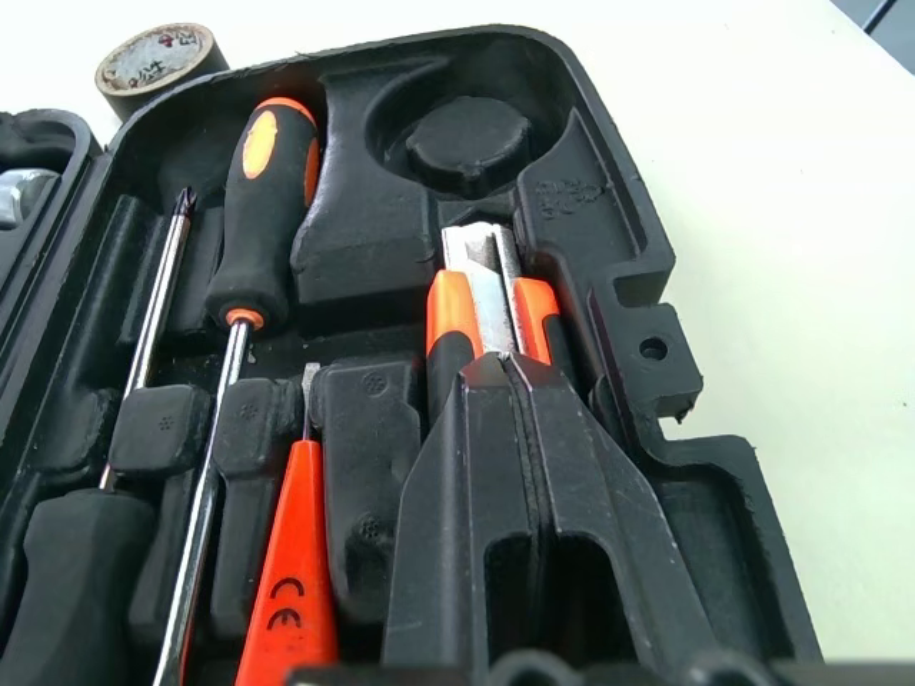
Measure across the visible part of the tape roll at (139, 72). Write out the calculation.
Real span ≈ 5.1 cm
Opposite edges: (100, 92), (214, 35)
Span in pixels = √((214 − 100)² + (92 − 35)²) = 127 px
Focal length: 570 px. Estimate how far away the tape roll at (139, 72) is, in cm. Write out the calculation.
Distance = focal length × real span ÷ span in pixels = 570 × 5.1 ÷ 127 = 22.9 cm
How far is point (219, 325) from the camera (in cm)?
13.6
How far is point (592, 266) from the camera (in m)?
0.120
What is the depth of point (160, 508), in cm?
10.9
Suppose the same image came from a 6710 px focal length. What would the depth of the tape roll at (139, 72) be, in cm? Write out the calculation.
Distance = focal length × real span ÷ span in pixels = 6710 × 5.1 ÷ 127 = 269.5 cm
